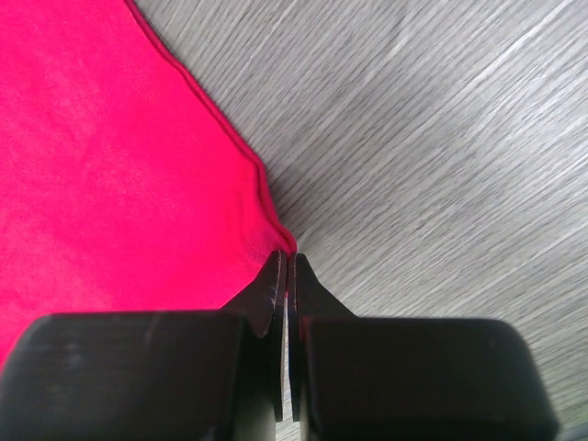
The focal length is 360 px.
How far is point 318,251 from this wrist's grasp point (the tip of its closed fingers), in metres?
0.023

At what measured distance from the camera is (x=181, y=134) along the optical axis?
161 mm

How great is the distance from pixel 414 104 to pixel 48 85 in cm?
16.7

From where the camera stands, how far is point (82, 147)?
6.98 inches

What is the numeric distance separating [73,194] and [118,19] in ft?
0.305

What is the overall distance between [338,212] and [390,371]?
0.129 metres

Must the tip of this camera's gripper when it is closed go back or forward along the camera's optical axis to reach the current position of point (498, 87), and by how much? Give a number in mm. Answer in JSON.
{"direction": "back", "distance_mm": 23}

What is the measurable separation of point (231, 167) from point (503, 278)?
0.127m

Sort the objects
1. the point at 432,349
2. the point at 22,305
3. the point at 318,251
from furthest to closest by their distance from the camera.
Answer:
1. the point at 22,305
2. the point at 318,251
3. the point at 432,349

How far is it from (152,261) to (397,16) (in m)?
0.163

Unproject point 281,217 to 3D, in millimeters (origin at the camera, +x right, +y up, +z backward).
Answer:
(-6, 1, -166)

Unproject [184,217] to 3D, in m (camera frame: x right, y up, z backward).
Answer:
(-0.055, 0.001, -0.178)

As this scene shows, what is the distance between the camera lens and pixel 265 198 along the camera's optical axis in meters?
0.162

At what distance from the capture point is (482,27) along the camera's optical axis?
12.2 cm

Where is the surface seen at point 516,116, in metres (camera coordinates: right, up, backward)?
(0.080, 0.037, -0.128)

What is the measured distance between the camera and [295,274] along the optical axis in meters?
0.117

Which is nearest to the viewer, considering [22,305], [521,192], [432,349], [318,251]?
[432,349]

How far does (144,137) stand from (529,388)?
17.1 cm

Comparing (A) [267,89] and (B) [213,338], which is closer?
(B) [213,338]

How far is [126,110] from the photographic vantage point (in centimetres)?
16.3

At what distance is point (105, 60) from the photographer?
0.516ft

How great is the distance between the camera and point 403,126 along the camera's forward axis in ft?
0.457

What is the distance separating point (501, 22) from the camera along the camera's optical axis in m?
0.120

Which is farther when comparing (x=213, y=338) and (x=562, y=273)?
(x=562, y=273)

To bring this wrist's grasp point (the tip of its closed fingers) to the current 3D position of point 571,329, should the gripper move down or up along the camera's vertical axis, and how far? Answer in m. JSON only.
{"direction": "down", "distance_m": 0.028}

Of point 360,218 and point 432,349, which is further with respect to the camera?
point 360,218

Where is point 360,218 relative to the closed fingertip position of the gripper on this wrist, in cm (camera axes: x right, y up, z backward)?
(3.1, 1.9, -0.8)
